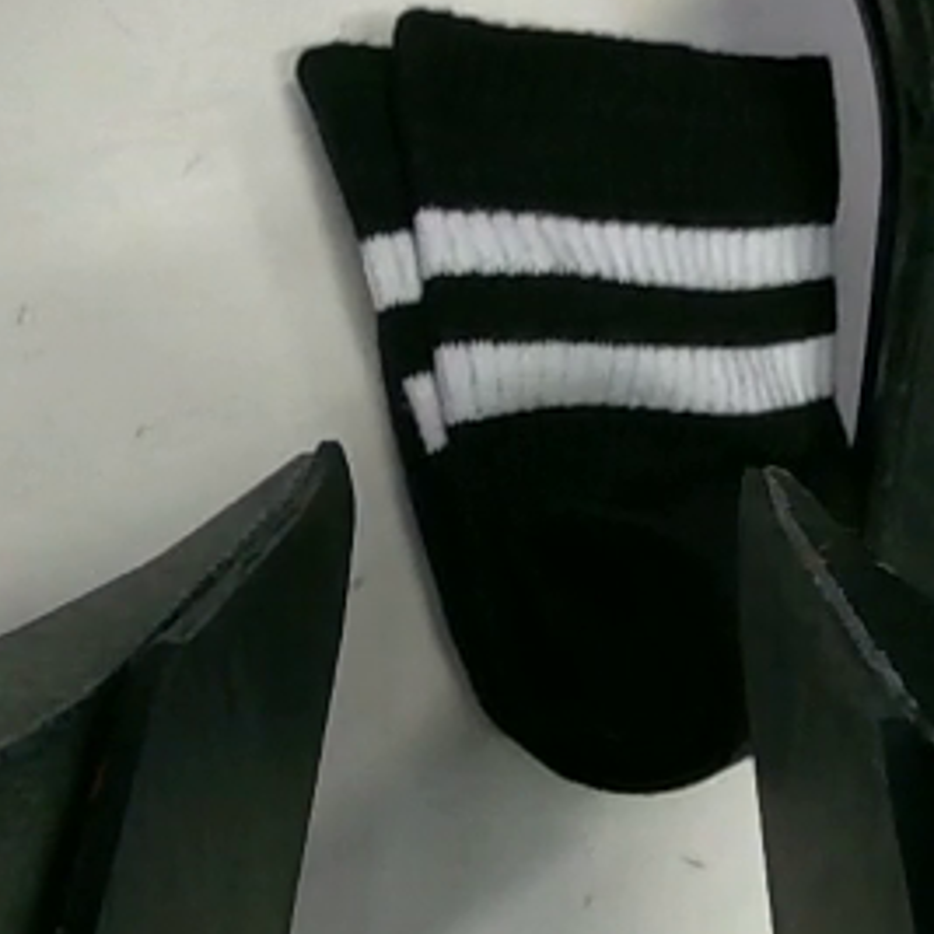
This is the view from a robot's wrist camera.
Question: Along its longest axis, how long is the sock at pixel (613, 208)? Answer in cm. A rough figure will do.
Answer: Around 11 centimeters.

Question: For this image, determine the depth of the sock at pixel (613, 208). Answer in cm. A rough figure will do.
Answer: Around 21 centimeters.

